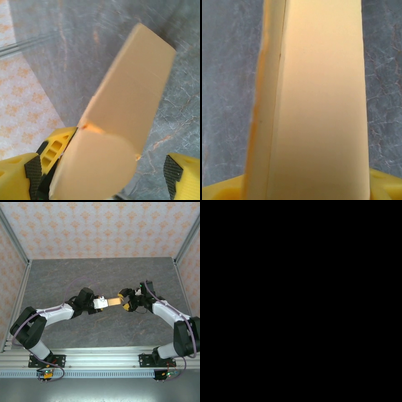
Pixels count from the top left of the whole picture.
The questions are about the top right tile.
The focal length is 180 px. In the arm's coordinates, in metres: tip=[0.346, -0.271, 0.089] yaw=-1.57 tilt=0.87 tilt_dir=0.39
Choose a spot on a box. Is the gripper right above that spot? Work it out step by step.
Box: at (319, 113)
Spot straight below the gripper: (351, 173)
Offset right in the picture: about 0.021 m (measured parallel to the ground, though from here the point appears left of the landing spot)
Offset up in the picture: about 0.019 m
Picture right, in the arm's axes = (cos(yaw), sin(yaw)) = (cos(-1.57), sin(-1.57)) = (0.001, -1.000)
Picture up, in the arm's axes = (-sin(yaw), cos(yaw)) = (1.000, 0.001)
Move = offset right * picture right + offset up * picture up = 0.021 * (0.001, -1.000) + 0.019 * (1.000, 0.001) = (0.019, -0.021) m
New position = tip + move = (0.346, -0.271) + (0.019, -0.021) = (0.365, -0.292) m
Length of the move = sqrt(0.019^2 + (-0.021)^2) = 0.028 m
Lined up (within 0.02 m)? 0.028 >= 0.02, so no
